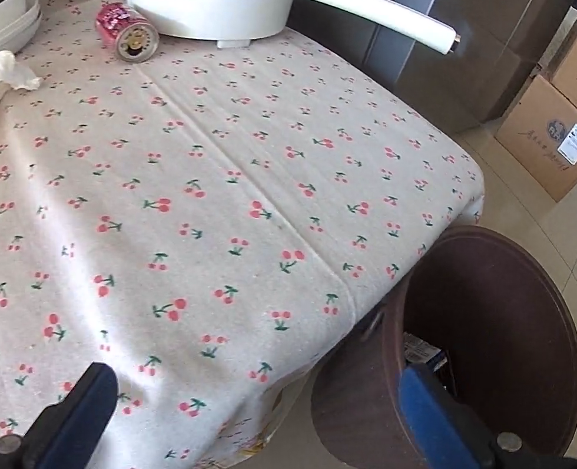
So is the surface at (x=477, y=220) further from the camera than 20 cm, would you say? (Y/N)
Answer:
Y.
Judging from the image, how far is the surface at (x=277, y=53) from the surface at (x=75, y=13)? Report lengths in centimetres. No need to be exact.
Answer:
31 cm.
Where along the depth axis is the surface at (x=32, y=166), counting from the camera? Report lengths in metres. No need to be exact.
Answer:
0.22 m.
